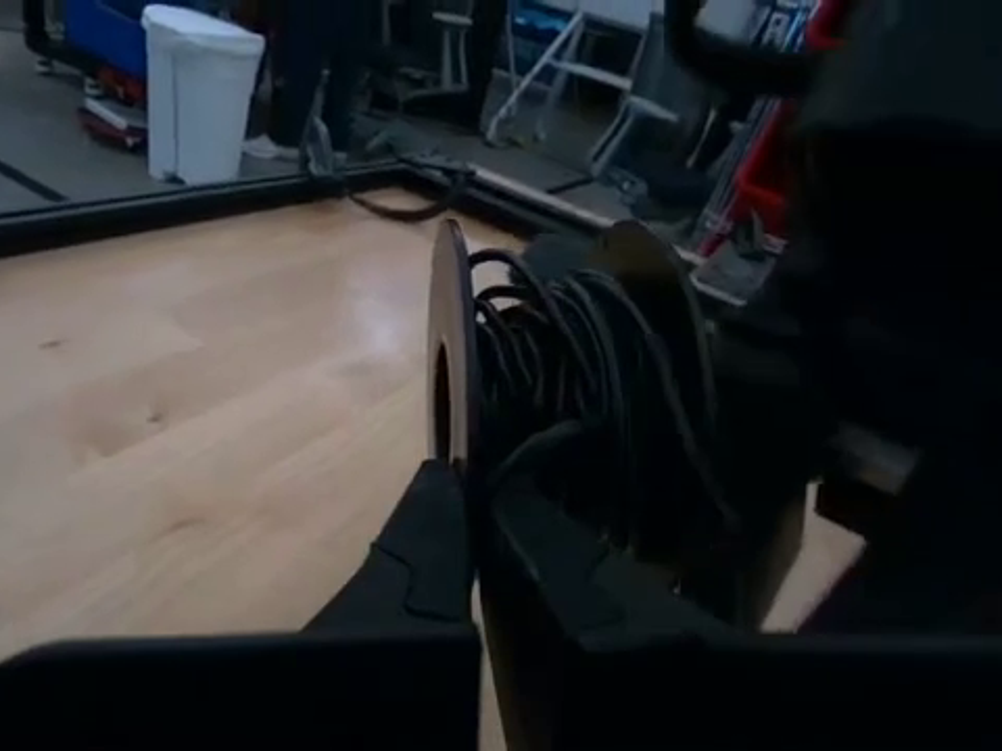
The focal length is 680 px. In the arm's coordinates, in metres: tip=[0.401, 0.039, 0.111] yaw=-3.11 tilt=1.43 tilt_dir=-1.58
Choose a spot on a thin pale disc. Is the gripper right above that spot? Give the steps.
Thin pale disc: at (451, 343)
Where the gripper would land: (480, 500)
Error right in the picture ≈ -0.009 m
Error up in the picture ≈ 0.016 m
Picture right, in the arm's axes = (cos(yaw), sin(yaw)) = (cos(-3.11), sin(-3.11)) = (-1.000, -0.032)
Picture up, in the arm's axes = (-sin(yaw), cos(yaw)) = (0.032, -1.000)
Move = error right × picture right + error up × picture up = -0.009 × (-1.000, -0.032) + 0.016 × (0.032, -1.000) = (0.010, -0.016) m
New position = tip + move = (0.401, 0.039) + (0.010, -0.016) = (0.411, 0.023) m
Distance to move = √(0.010² + (-0.016)²) = 0.019 m
Lined up (within 0.02 m)? 0.019 < 0.02, so yes
